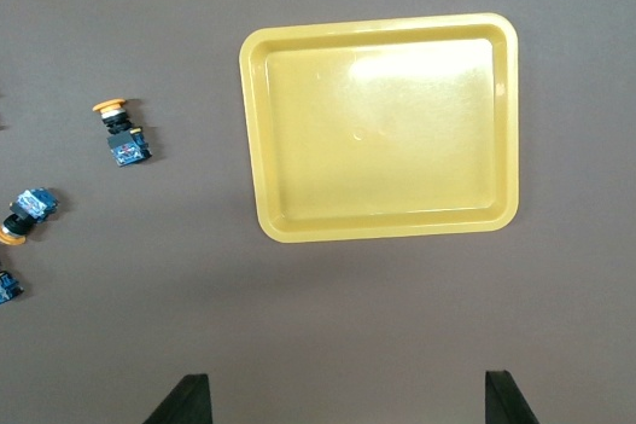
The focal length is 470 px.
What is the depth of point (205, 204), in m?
0.62
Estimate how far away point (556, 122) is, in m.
0.59
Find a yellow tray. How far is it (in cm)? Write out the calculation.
Pixel: (383, 143)
Edge pixels: (249, 137), (518, 120)
Size in pixels = sqrt((518 - 249)^2 + (137 - 120)^2) = 270 px
Physical size: about 33.2 cm
Depth = focal length * physical size / size in pixels = 470 * 33.2 / 270 = 57.8 cm
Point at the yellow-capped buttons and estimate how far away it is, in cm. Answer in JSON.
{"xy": [23, 215], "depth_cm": 60.3}
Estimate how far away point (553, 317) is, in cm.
64.6
